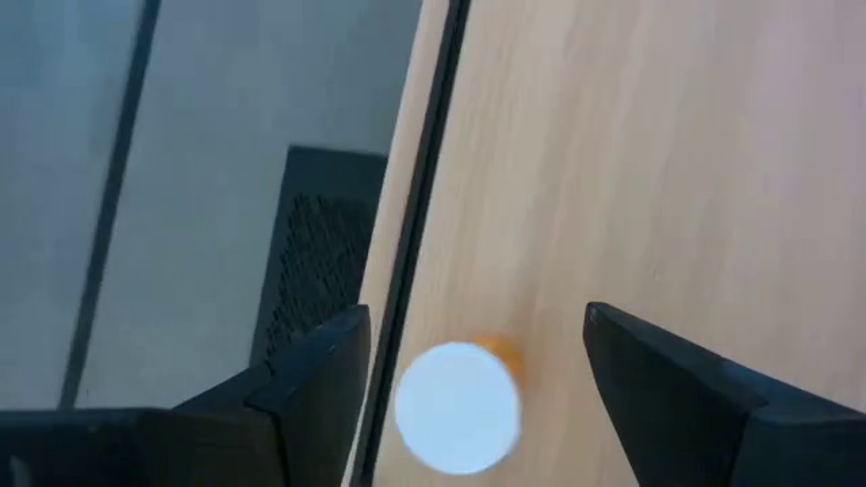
the orange bottle near (x=460, y=403) separation from fingertips	59mm
